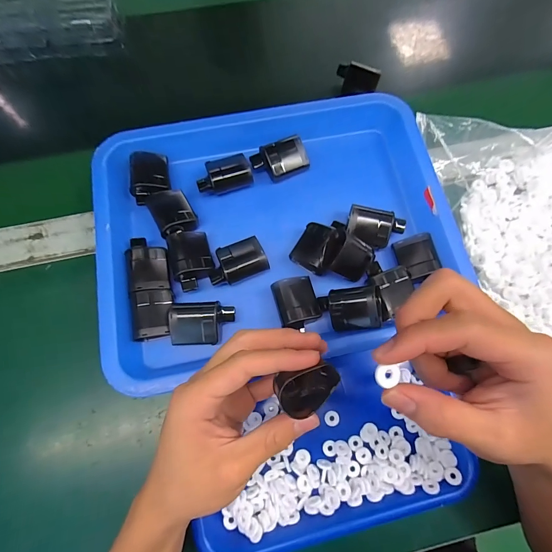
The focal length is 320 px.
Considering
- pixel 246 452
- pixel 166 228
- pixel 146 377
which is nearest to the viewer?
pixel 246 452

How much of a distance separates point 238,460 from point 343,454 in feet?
0.473

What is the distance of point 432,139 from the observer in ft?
1.204

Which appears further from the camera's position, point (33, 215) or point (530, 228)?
point (33, 215)

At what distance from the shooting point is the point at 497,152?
382 mm

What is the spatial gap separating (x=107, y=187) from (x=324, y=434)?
0.314m

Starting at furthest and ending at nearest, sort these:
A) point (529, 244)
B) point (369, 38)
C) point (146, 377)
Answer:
1. point (369, 38)
2. point (529, 244)
3. point (146, 377)

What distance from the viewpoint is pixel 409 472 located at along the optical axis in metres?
0.272

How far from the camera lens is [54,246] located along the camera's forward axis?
363 millimetres

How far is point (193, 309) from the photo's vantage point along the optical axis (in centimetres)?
28.4

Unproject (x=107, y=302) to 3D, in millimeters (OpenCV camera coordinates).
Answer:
(-143, 24, 279)

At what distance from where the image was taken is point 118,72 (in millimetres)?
831

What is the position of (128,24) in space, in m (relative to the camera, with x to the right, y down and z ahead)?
(-0.334, -0.568, 0.777)

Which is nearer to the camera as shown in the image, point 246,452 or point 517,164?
point 246,452

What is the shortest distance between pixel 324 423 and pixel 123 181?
1.023 feet

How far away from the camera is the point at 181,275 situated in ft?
0.974

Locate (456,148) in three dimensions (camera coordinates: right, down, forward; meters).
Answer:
(0.210, -0.147, 0.374)

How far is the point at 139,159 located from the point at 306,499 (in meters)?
0.361

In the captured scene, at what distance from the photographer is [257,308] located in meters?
0.312

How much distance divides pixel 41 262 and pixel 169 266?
162 mm

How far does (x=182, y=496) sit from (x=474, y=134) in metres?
0.440

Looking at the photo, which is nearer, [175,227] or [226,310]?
[226,310]

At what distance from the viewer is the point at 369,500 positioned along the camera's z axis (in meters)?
0.266
